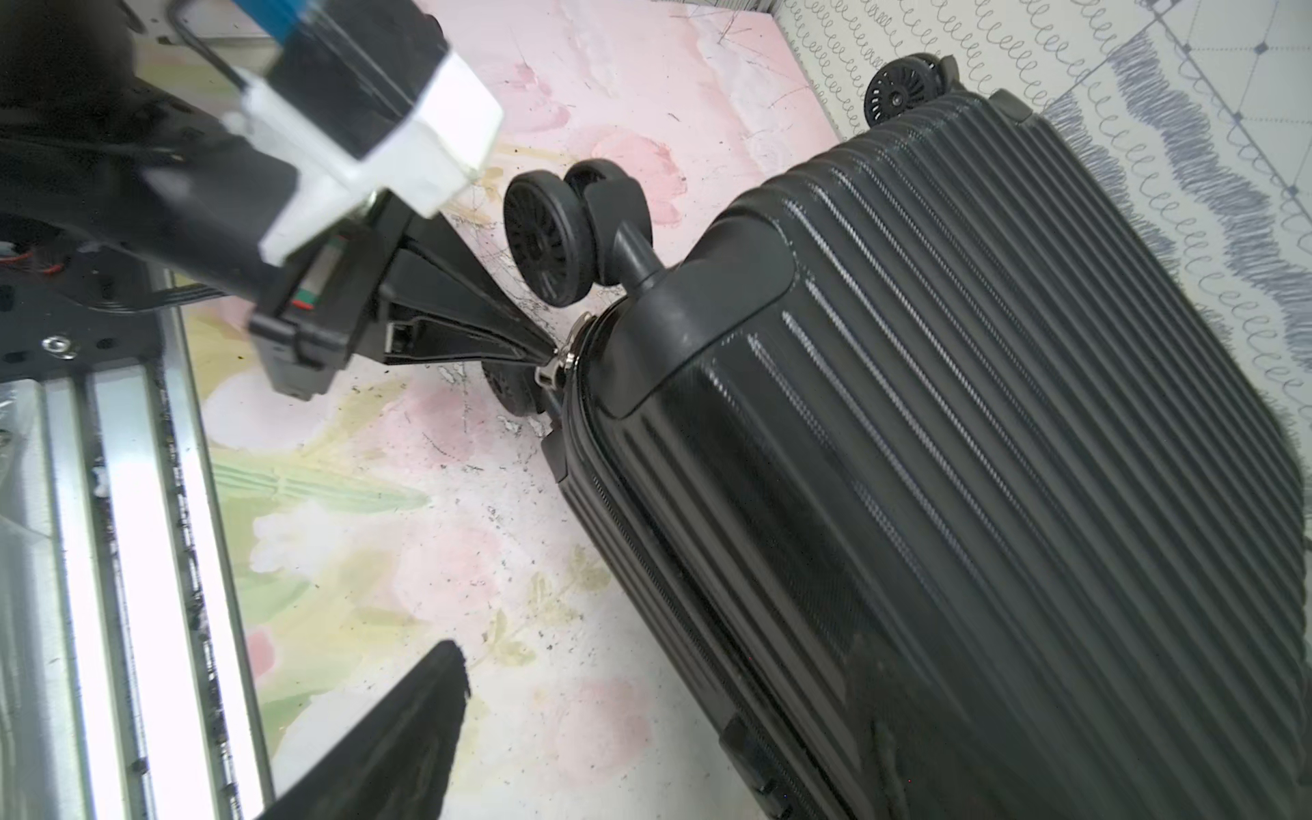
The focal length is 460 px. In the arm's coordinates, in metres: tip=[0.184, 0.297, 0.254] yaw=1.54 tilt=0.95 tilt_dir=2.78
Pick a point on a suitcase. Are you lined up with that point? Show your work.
Suitcase: pixel (931, 485)
Spot straight below the gripper: (497, 630)
Error right in the picture ~ 0.112 m
Error up in the picture ~ 0.048 m
Picture right, in the arm's axes = (cos(yaw), sin(yaw)) = (cos(1.54), sin(1.54)) = (0.031, 1.000)
Picture up, in the arm's axes = (-sin(yaw), cos(yaw)) = (-1.000, 0.031)
Move = error right * picture right + error up * picture up = 0.112 * (0.031, 1.000) + 0.048 * (-1.000, 0.031) = (-0.045, 0.113) m
Target = tip + move = (0.184, 0.297) + (-0.045, 0.113) = (0.139, 0.410) m
Length of the move = sqrt((-0.045)**2 + 0.113**2) = 0.122 m
Lined up (within 0.02 m)? 0.122 >= 0.02, so no
